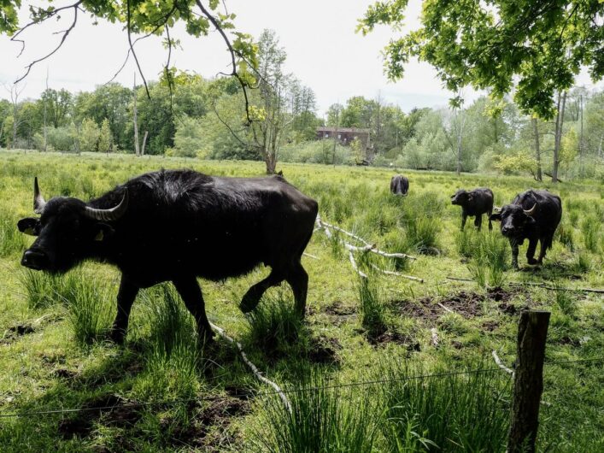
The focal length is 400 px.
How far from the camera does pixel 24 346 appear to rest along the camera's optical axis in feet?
13.3

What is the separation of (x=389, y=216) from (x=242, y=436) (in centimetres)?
793

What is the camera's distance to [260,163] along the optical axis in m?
44.1

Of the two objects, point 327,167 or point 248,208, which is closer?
point 248,208

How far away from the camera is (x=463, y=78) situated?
5996 millimetres

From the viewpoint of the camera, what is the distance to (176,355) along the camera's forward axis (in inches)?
137

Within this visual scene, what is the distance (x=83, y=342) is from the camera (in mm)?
4098

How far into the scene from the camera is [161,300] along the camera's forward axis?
4801 millimetres

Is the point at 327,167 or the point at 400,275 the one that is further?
the point at 327,167

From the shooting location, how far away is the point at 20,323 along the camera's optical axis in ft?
14.7

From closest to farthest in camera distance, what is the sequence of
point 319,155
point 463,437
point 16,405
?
1. point 463,437
2. point 16,405
3. point 319,155

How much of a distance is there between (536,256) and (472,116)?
62.3m

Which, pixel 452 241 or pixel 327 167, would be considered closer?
pixel 452 241

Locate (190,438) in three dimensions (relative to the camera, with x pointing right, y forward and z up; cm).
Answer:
(-82, 293, -156)

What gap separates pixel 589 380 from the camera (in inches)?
148

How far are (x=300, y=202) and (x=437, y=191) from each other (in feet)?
51.9

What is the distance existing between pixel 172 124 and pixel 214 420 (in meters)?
83.4

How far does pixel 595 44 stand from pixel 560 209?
3166mm

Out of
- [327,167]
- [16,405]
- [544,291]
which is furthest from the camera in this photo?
[327,167]

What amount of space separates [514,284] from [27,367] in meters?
6.61

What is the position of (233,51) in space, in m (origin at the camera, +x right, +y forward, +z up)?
(-0.55, 3.19, 1.40)

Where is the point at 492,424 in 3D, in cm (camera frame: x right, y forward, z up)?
(106, 221, -110)

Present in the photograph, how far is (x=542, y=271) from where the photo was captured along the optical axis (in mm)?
7289
